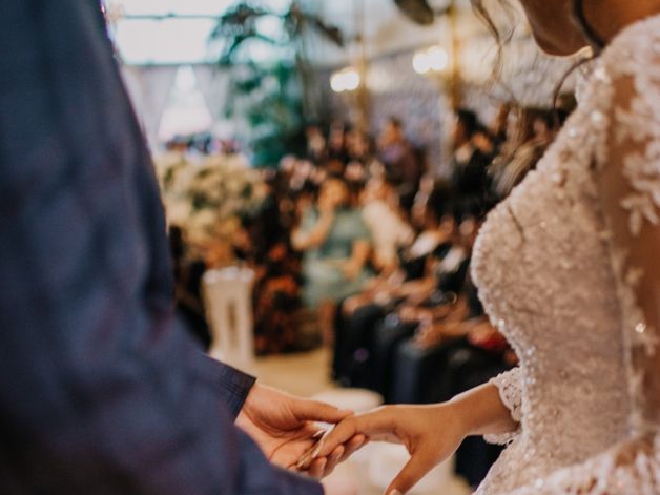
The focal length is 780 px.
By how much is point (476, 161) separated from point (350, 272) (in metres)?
1.98

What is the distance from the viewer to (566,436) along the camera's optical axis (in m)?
1.10

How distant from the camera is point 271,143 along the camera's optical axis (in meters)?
9.06

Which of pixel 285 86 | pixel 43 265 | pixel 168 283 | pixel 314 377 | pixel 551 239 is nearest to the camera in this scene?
pixel 43 265

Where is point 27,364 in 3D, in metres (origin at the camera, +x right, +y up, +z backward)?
(-0.20, -0.08, -0.51)

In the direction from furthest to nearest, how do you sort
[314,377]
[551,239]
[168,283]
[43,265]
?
1. [314,377]
2. [551,239]
3. [168,283]
4. [43,265]

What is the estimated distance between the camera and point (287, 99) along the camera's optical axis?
9518 millimetres

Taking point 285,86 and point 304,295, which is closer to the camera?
point 304,295

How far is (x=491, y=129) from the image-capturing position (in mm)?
4707

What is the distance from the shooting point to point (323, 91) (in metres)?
10.8

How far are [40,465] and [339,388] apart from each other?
16.0ft

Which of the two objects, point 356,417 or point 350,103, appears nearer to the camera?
point 356,417

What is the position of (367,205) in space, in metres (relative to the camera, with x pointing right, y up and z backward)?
(0.28, 0.31, -5.83)

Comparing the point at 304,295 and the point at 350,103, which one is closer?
the point at 304,295

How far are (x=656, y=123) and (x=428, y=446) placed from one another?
657 millimetres

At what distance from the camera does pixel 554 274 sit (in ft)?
3.38

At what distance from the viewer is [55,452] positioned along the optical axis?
1.72 feet

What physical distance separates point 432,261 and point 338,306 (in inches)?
40.2

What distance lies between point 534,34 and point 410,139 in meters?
6.77

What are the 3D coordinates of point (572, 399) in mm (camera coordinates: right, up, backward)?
(335, -211, -1083)

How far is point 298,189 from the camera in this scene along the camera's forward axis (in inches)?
271

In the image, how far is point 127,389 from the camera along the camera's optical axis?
0.54m

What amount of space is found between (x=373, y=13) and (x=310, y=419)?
8493mm
